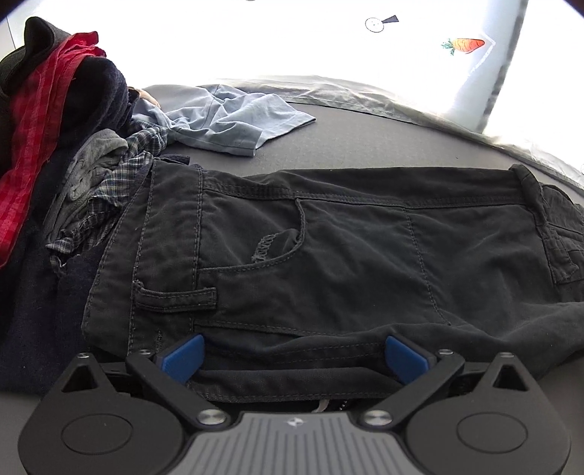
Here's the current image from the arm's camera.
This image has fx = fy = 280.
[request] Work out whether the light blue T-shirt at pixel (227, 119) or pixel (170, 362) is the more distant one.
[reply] The light blue T-shirt at pixel (227, 119).
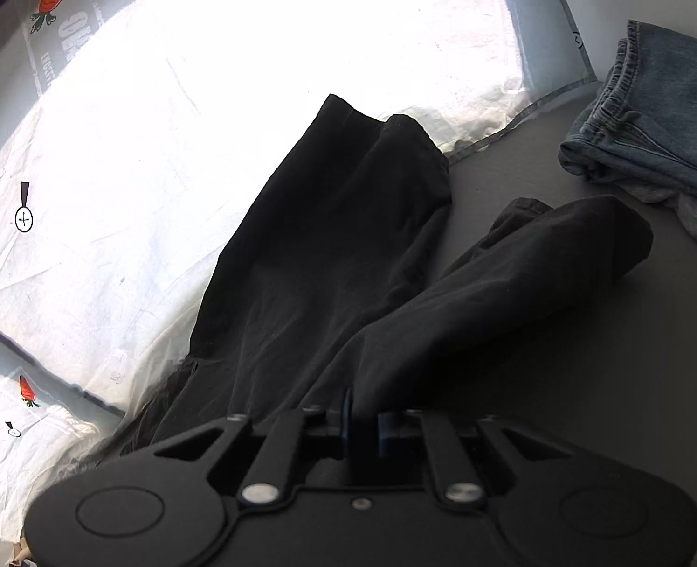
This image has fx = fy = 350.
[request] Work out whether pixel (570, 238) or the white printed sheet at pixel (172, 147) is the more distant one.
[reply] The white printed sheet at pixel (172, 147).
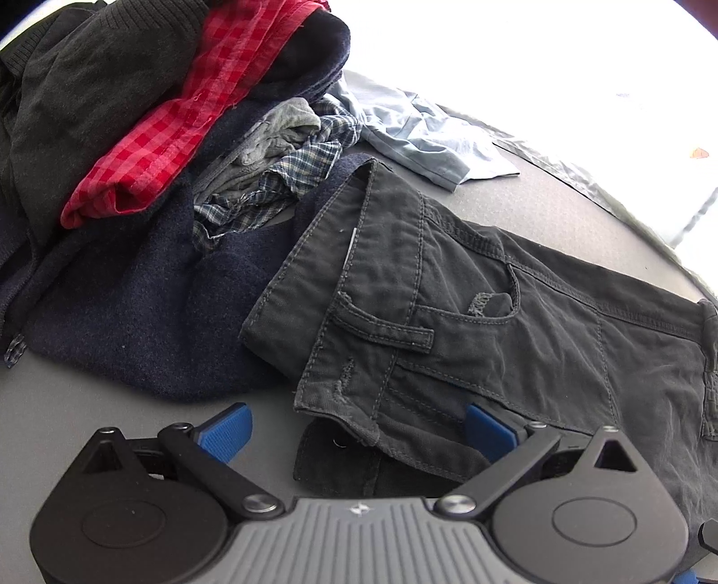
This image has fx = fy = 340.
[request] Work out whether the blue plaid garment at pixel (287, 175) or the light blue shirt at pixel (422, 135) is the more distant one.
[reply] The light blue shirt.
